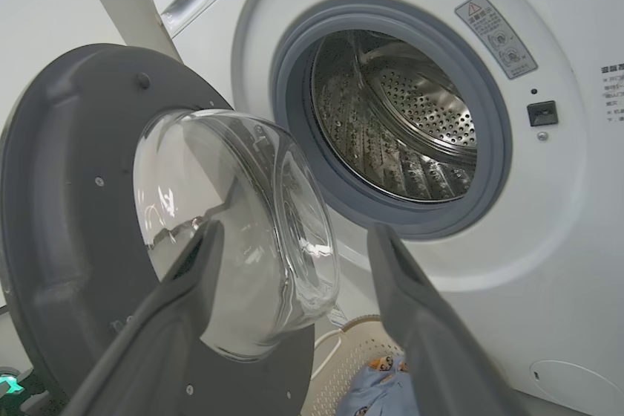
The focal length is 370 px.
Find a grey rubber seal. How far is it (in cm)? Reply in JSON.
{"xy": [421, 220], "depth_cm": 48.7}
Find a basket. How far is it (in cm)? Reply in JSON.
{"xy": [365, 345], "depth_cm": 63.6}
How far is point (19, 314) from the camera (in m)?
0.207
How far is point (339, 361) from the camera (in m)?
0.619
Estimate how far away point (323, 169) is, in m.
0.594
